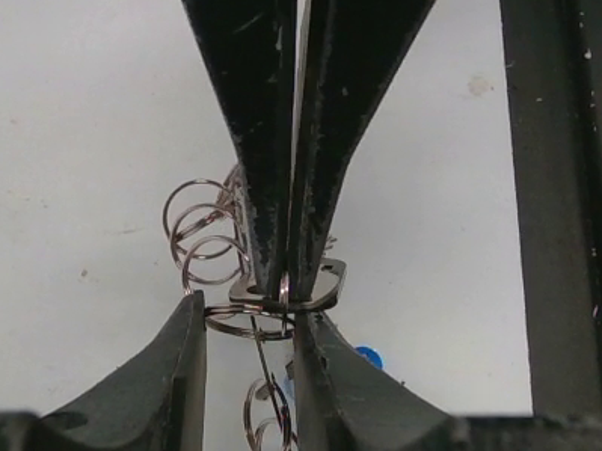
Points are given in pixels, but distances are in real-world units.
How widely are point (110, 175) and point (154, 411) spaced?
0.308 meters

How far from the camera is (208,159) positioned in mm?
357

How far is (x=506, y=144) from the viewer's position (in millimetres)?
331

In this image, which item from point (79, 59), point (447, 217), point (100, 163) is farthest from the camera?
point (79, 59)

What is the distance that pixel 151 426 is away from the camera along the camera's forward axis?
0.234 ft

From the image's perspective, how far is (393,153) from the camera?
34.0cm

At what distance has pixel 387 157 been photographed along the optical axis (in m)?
0.339

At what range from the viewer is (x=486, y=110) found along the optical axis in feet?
1.116

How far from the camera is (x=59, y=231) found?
0.357 meters

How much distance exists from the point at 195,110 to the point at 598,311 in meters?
0.253

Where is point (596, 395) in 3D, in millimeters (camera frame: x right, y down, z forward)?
(139, 80, 284)

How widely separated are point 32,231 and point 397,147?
230 mm

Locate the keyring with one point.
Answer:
(224, 319)

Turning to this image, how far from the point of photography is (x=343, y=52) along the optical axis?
0.292 ft

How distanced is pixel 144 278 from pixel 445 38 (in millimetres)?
228

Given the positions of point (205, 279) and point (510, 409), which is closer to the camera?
point (510, 409)

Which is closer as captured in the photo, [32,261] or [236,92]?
[236,92]

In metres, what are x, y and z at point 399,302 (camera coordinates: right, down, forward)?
(0.050, 0.040, 0.308)
